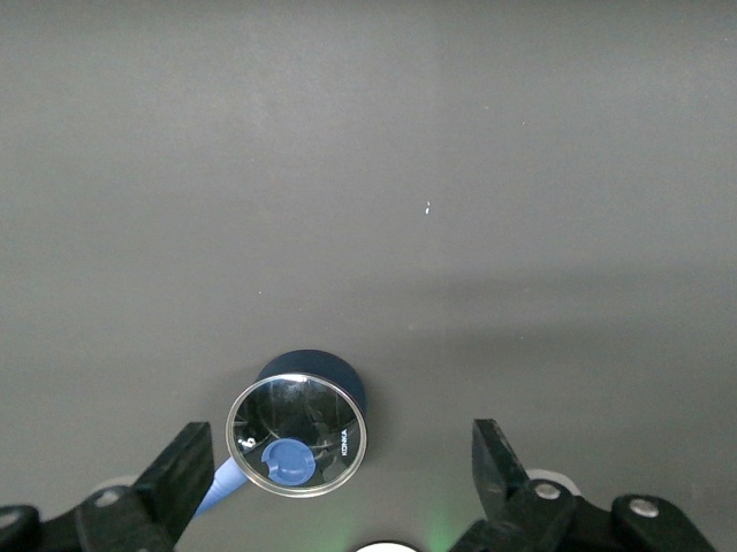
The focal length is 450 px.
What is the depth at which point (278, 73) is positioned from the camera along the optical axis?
51.3cm

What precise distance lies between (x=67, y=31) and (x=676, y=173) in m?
0.730

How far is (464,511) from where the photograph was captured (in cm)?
65.6

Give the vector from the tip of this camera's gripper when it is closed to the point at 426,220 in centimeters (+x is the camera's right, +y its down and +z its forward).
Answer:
(7.7, -13.7, 38.6)

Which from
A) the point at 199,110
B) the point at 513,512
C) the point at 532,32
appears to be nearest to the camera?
the point at 513,512

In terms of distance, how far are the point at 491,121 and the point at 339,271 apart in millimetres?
257

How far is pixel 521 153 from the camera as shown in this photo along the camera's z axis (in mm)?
527

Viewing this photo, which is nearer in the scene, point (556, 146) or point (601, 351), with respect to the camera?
point (556, 146)

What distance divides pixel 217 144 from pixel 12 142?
25.4 centimetres

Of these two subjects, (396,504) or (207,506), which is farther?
(396,504)

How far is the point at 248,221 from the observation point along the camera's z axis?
0.558 metres

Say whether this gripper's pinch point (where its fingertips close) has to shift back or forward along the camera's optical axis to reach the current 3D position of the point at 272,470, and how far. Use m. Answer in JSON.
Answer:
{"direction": "forward", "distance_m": 0.350}

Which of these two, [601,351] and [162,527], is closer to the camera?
[162,527]

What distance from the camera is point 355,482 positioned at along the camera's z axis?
650mm

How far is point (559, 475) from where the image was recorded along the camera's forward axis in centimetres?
63.2

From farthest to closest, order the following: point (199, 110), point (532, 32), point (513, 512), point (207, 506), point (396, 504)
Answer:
point (396, 504), point (207, 506), point (199, 110), point (532, 32), point (513, 512)

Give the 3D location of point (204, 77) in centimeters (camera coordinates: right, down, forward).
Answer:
(-19.6, -23.7, 51.7)

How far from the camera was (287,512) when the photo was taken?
668 mm

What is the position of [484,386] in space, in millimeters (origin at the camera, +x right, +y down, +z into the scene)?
(152, 144, 604)

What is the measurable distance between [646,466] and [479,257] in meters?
0.394

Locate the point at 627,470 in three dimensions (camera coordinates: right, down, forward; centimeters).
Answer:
(36.3, 27.1, 62.9)

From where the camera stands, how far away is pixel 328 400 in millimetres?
540

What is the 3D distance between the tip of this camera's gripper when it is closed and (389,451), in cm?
50.5

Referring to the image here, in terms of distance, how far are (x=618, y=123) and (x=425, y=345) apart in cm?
35.4

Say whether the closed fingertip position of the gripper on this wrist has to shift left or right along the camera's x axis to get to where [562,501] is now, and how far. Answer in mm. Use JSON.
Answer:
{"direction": "right", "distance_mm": 54}

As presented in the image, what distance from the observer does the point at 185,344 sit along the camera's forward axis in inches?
23.75

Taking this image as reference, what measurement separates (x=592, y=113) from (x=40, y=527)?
58.4 centimetres
